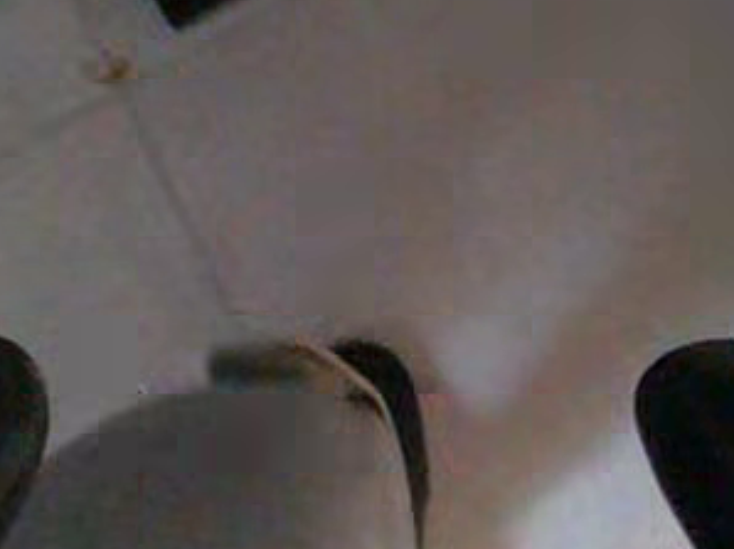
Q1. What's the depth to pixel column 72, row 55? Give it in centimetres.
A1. The camera is 59.3 centimetres from pixel column 72, row 55.

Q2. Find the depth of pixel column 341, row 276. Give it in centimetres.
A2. The depth is 59.9 centimetres.

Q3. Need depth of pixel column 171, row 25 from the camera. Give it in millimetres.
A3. 589 millimetres.

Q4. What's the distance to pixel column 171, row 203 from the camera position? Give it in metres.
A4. It's roughly 0.600 metres from the lens.

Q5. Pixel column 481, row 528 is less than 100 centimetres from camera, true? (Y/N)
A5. Y

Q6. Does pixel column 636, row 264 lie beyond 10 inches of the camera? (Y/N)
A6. Y

